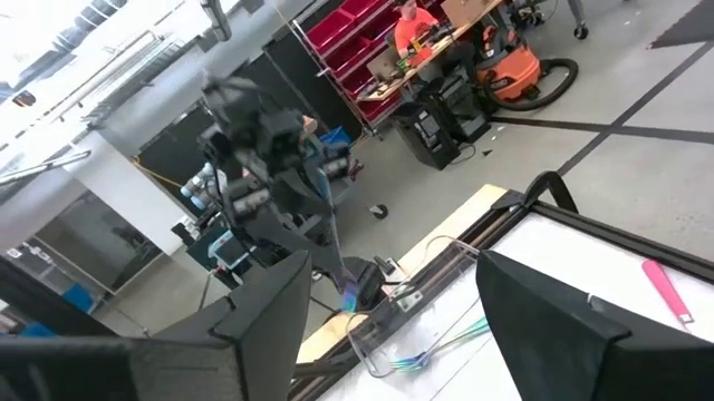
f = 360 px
For the surface at (27, 120) versus the surface at (154, 137), closer to the camera is the surface at (27, 120).
From where the picture was taken, the surface at (194, 105) is about 14.2 feet away.
The vector from the surface at (154, 137) to the surface at (203, 142) has a length of 14.4 feet.
The picture puts the surface at (377, 152) at a depth of 14.2 feet.
The distance between the lens and the surface at (203, 142) is 1.7 feet.
The depth of the surface at (224, 276) is 8.8 feet.
The picture puts the surface at (623, 187) at a depth of 5.6 feet.
